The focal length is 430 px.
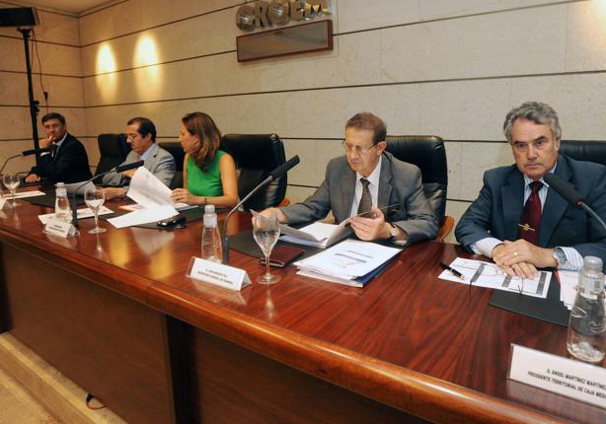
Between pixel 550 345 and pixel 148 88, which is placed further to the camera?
pixel 148 88

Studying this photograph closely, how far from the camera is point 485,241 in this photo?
54.3 inches

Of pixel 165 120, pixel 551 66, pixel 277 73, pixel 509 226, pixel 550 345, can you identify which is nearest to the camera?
pixel 550 345

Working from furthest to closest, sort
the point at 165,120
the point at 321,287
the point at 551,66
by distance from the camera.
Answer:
the point at 165,120, the point at 551,66, the point at 321,287

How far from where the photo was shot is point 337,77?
334 cm

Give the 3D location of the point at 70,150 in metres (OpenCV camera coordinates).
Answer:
(-2.05, -0.54, 3.74)

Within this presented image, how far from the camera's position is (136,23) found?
4.81 m

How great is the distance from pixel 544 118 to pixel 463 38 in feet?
4.71

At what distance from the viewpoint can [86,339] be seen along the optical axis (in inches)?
62.8

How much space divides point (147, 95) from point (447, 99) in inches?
136

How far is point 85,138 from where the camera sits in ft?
19.1

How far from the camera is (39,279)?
180cm

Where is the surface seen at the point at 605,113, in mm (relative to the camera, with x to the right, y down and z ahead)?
(1692, -549, 2422)

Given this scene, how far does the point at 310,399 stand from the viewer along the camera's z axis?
98 cm

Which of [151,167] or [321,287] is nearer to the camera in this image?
[321,287]

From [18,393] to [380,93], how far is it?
282 cm

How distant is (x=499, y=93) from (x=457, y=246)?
163cm

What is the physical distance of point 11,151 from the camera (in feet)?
16.9

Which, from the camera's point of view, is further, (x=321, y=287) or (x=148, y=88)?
(x=148, y=88)

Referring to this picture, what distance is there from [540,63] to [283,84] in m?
1.94

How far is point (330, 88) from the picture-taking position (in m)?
3.39

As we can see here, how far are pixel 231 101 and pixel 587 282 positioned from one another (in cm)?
370

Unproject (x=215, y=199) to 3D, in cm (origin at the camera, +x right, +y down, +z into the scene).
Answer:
(-51, -7, 251)
